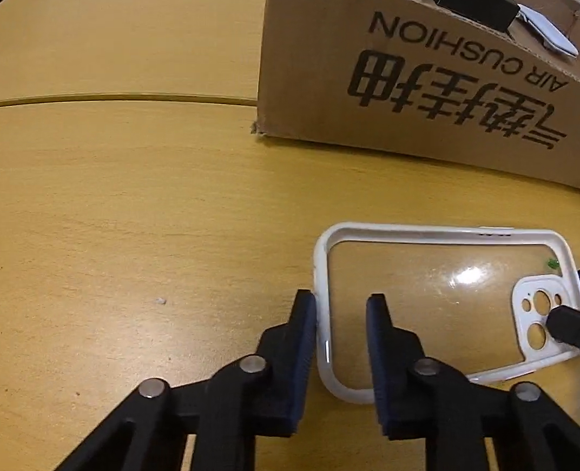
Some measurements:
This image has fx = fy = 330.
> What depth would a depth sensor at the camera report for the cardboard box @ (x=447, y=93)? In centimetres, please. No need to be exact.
12 centimetres
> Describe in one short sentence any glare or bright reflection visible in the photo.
There is a bright spot of reflected light inside the white-rimmed clear item on the right.
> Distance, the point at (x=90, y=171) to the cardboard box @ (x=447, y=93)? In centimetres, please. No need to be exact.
18 centimetres
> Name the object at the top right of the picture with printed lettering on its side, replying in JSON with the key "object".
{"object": "cardboard box"}
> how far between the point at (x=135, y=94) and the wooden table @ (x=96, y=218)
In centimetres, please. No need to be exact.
8 centimetres
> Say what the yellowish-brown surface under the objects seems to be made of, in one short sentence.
It seems to be made of wood.
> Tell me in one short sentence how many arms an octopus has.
An octopus has eight arms.
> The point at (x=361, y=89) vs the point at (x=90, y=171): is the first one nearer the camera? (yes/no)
yes
